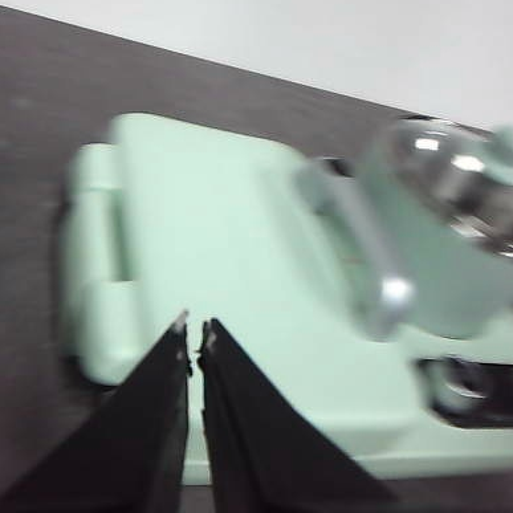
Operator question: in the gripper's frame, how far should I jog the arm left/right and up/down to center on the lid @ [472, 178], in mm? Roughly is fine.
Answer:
195 mm to the right and 68 mm down.
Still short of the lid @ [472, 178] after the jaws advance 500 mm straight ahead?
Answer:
No.
